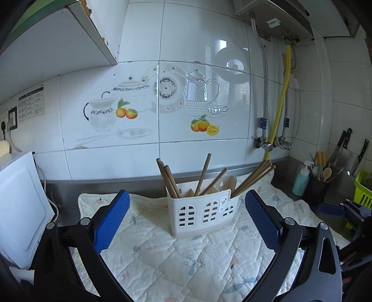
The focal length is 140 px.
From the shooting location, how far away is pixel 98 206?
0.38m

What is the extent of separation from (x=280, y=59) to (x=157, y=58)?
55.5 centimetres

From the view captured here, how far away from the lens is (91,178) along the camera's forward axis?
0.40m

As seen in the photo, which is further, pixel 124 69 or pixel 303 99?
pixel 303 99

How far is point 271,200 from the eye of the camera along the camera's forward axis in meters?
0.47

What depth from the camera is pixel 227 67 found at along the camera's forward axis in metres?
0.41

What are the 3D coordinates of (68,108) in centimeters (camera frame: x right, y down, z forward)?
(-36.1, -12.7, 31.1)

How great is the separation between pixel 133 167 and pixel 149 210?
15.1 cm

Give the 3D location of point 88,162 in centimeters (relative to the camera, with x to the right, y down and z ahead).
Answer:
(-31.5, 4.0, 37.9)

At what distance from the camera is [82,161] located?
372 mm

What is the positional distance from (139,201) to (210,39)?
22.98 inches

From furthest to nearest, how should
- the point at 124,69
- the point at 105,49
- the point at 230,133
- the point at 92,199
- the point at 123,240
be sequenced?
the point at 230,133 > the point at 92,199 > the point at 124,69 > the point at 123,240 > the point at 105,49

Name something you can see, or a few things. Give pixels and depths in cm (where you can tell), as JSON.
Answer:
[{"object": "quilted mat", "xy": [186, 251], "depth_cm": 29.3}, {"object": "teal bottle", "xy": [301, 181], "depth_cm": 46.9}, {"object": "white slotted utensil caddy", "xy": [204, 211], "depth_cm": 32.6}, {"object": "green basket", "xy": [364, 191]}, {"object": "white appliance", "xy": [19, 204]}]

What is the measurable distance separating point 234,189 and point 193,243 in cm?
18.9

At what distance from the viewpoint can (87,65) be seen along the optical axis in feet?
0.89

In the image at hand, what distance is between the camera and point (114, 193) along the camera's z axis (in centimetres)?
40.3

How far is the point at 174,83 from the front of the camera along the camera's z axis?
0.39 metres

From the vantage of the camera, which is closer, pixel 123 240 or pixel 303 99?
pixel 123 240
